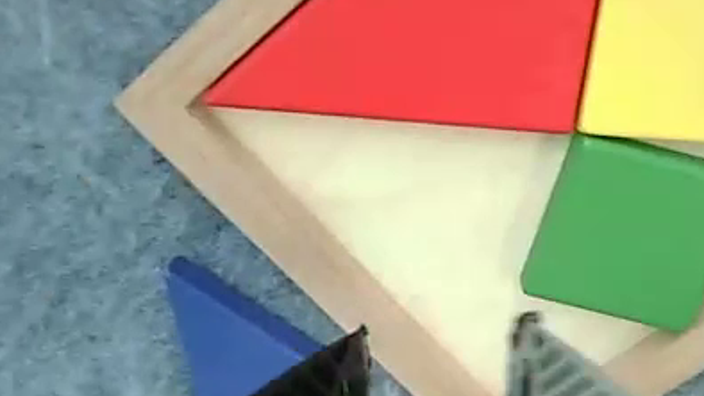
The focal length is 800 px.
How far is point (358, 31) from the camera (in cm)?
14.2
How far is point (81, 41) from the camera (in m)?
0.154
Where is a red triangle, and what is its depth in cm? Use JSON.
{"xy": [458, 22], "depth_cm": 14.1}
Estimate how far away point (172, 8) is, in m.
0.151
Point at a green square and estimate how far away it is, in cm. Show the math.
Position in the image: (640, 220)
Edges: (617, 315), (659, 149)
Apparent size = √((659 − 617)² + (315 − 149)²) = 171 px
Real size ≈ 3.5 cm
Depth = focal length × real size ÷ apparent size = 800 × 3.5 ÷ 171 = 16.4 cm
